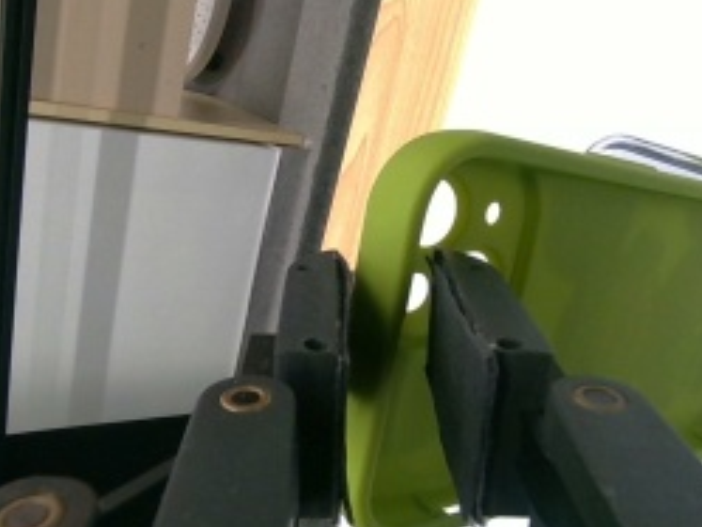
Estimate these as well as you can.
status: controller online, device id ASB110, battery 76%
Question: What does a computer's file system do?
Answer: It organizes how files are stored, named and found on a storage device.

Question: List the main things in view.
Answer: Gripper fingers, green plastic container, wood-grain surface, white panel

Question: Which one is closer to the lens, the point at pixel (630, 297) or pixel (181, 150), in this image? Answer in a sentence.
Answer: Measured from the camera, the closer of the point at pixel (630, 297) and pixel (181, 150) is the point at pixel (630, 297).

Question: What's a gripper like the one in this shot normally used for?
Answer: It's used to grasp, hold and move objects.

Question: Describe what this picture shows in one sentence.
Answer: A dark two-fingered gripper is positioned around the edge of a green plastic container with holes in its end, with a wooden surface and some grey and white panels behind it.

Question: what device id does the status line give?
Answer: ASB110

